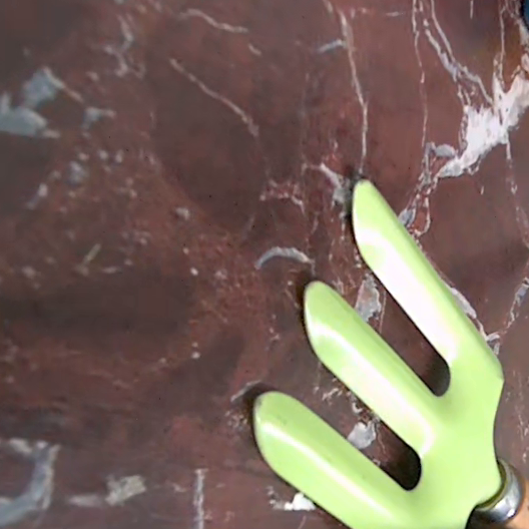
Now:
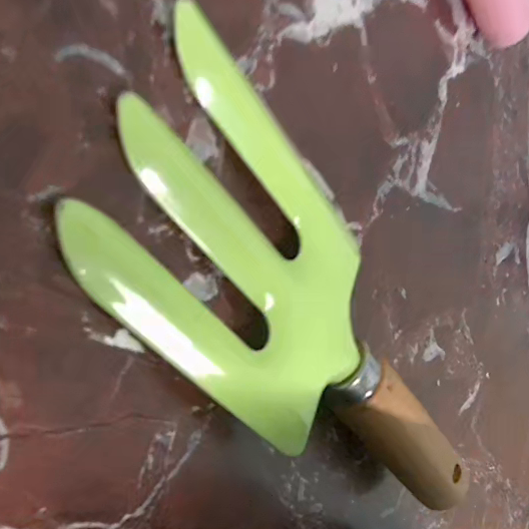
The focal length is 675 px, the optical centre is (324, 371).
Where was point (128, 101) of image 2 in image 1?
[313, 286]
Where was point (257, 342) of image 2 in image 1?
[410, 481]
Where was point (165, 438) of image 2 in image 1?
out of view
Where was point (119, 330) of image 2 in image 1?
[296, 495]
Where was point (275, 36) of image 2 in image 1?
[432, 179]
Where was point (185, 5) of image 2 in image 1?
[361, 179]
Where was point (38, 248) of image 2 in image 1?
[237, 441]
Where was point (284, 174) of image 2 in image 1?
[436, 313]
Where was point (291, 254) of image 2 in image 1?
[439, 390]
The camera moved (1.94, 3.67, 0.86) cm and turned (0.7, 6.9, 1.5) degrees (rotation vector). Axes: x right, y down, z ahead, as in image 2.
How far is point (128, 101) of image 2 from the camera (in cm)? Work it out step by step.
In image 1: (313, 286)
Lens distortion: small, but non-square pixels can throw off triangulation
Depth: about 13.7 cm
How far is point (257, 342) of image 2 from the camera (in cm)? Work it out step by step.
In image 1: (410, 481)
Lens distortion: small, but non-square pixels can throw off triangulation
Depth: about 18.3 cm
